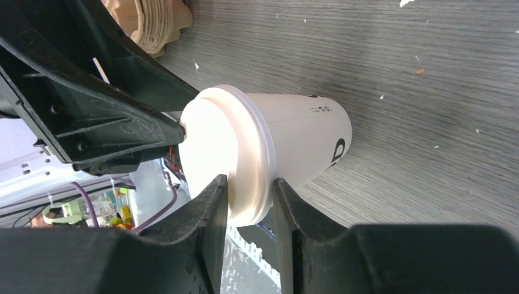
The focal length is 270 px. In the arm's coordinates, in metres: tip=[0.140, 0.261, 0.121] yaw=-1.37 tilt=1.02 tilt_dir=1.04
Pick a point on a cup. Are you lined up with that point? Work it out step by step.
Cup: pixel (264, 137)
Going straight down, the gripper lands at: (323, 159)
Offset right in the image: about 0.008 m (measured parallel to the ground, though from here the point appears left of the landing spot)
Offset up in the image: about 0.027 m
Image right, in the arm's axes = (cos(yaw), sin(yaw)) = (cos(-1.37), sin(-1.37)) = (0.199, -0.980)
Image up, in the arm's axes = (-sin(yaw), cos(yaw)) = (0.980, 0.199)
Move = offset right * image right + offset up * image up = 0.008 * (0.199, -0.980) + 0.027 * (0.980, 0.199) = (0.028, -0.002) m
New position = tip + move = (0.140, 0.261) + (0.028, -0.002) = (0.168, 0.259) m
Length of the move = sqrt(0.028^2 + (-0.002)^2) = 0.028 m
Lined up (within 0.02 m)? 0.028 >= 0.02, so no
